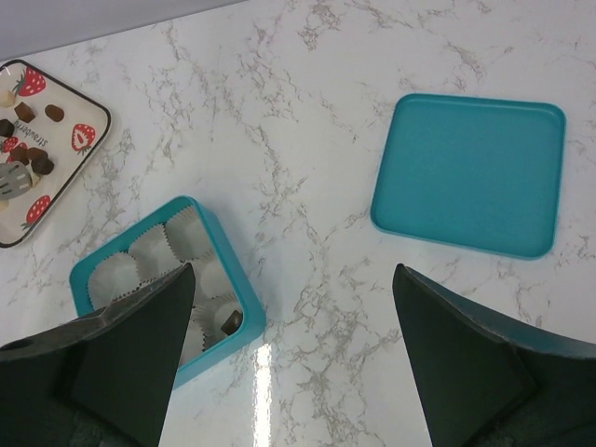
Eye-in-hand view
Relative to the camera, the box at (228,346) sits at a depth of 378 mm.
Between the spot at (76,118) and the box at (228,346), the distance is 490 mm.
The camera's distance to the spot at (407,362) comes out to 366 mm.
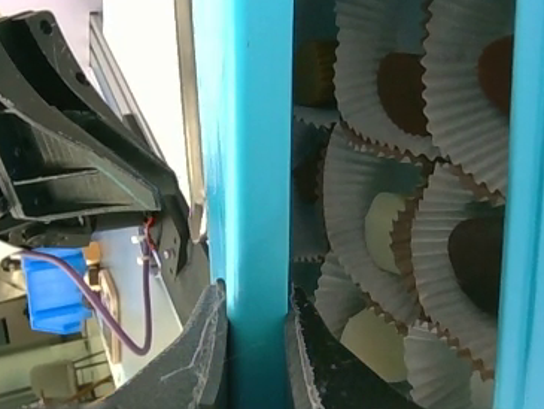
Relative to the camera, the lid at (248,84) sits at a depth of 108 mm.
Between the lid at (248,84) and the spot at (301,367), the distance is 51 mm.
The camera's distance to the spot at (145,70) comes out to 572 mm.
